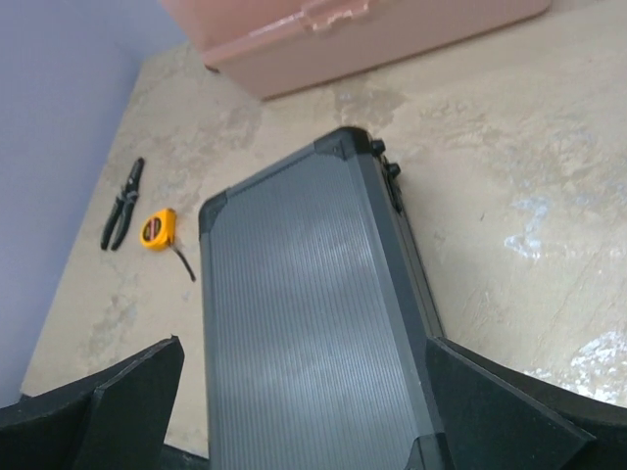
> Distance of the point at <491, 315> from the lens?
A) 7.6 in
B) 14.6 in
B) 14.6 in
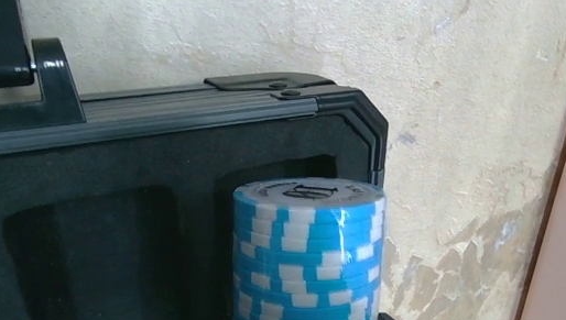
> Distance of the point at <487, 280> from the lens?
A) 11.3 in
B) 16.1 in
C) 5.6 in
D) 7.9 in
A) 11.3 in
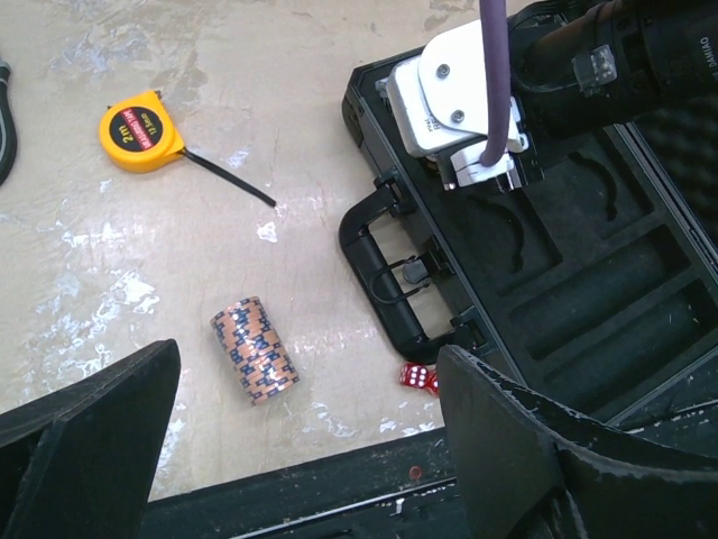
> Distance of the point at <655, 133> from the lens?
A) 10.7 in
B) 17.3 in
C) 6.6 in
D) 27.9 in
B) 17.3 in
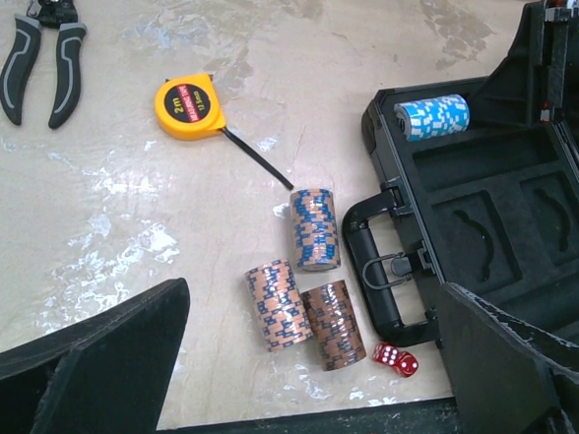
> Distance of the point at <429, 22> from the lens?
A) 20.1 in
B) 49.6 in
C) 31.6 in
A) 20.1 in
